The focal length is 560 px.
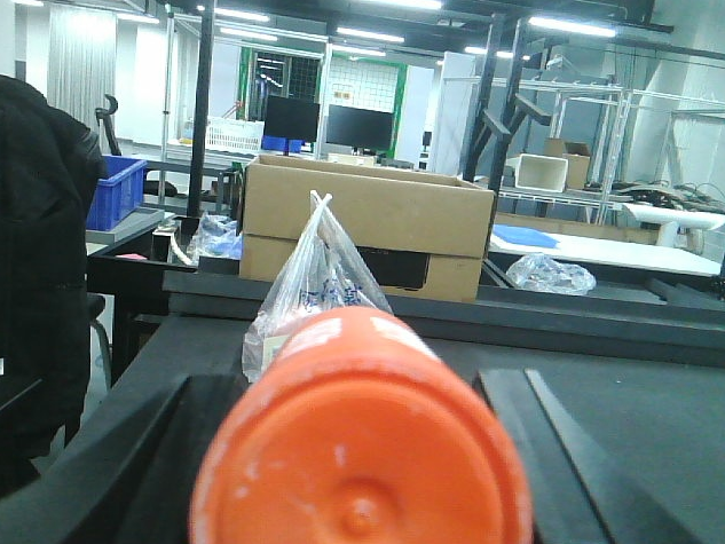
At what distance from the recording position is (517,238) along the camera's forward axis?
7.717 ft

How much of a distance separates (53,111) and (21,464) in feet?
2.148

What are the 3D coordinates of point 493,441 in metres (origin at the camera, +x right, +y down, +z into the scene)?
(0.017, 0.022, 0.076)

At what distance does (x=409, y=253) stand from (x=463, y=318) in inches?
6.17

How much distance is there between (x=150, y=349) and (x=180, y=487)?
0.848m

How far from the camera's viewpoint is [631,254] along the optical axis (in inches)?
94.80

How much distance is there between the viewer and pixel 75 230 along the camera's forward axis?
3.415 ft

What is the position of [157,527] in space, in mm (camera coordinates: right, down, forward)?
(-27, 34, 77)

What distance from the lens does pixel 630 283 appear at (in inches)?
83.90

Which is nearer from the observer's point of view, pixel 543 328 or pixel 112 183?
pixel 543 328

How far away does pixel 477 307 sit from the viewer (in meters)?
1.059

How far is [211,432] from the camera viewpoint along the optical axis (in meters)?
0.093

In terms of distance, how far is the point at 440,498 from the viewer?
0.248 feet

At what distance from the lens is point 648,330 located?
1101 mm

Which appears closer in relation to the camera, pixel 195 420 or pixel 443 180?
pixel 195 420

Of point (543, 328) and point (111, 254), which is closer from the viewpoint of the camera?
point (543, 328)

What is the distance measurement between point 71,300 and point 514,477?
44.28 inches
